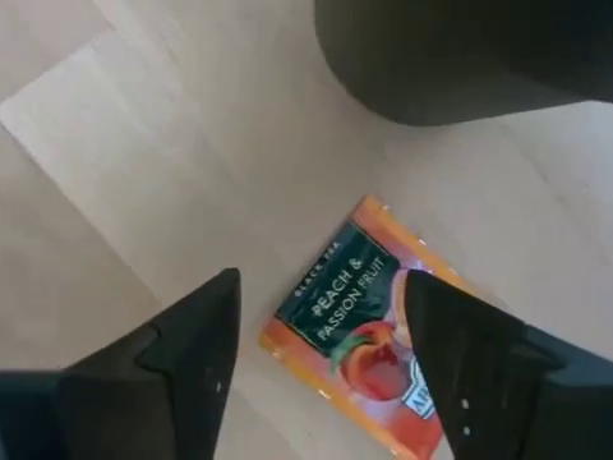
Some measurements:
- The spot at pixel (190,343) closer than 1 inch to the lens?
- Nope.
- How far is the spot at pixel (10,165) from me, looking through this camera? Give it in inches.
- Around 4.9 inches.
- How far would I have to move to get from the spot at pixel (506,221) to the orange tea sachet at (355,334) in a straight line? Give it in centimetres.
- Around 7.6 centimetres.
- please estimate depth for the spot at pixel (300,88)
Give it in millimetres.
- Around 150 millimetres.
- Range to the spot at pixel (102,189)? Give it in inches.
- Around 5.1 inches.
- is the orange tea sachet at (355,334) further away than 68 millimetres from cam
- Yep.
